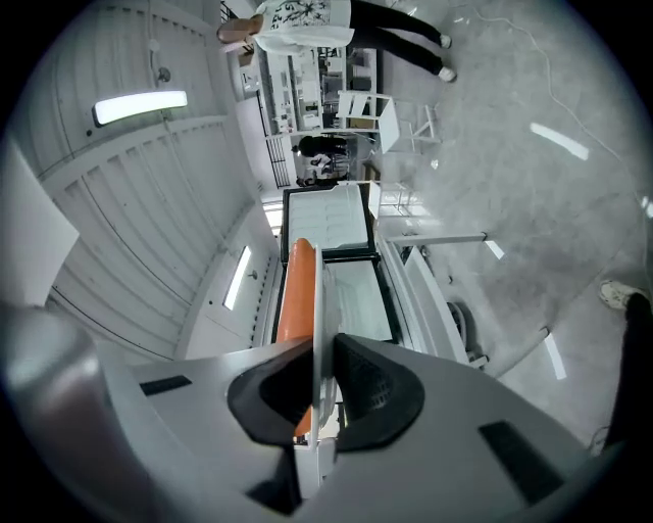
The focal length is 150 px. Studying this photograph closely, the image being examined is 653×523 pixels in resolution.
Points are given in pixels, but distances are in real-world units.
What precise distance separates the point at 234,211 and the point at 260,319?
2453 mm

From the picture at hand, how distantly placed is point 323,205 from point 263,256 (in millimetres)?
3704

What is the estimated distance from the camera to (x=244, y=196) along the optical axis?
3.15 metres

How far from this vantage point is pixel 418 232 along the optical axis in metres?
1.57

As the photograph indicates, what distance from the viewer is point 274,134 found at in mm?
2140

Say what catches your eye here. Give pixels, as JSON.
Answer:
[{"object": "carrot", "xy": [297, 296]}, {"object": "plate", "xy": [318, 307]}]

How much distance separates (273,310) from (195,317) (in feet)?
7.30

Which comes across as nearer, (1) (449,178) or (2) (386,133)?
(1) (449,178)

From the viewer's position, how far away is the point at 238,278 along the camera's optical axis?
220.6 cm

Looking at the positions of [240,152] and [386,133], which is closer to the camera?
[386,133]

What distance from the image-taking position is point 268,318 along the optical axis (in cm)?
342.5

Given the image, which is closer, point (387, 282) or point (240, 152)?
point (387, 282)

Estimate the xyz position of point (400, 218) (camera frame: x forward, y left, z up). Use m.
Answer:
(1.939, -0.961, 0.561)

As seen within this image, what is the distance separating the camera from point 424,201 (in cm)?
139.1

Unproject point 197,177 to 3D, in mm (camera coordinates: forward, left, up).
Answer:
(1730, 1988, 1240)

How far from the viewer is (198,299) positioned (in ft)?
5.31

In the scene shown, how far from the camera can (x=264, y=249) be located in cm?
412.3

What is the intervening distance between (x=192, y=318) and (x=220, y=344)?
32.77 inches
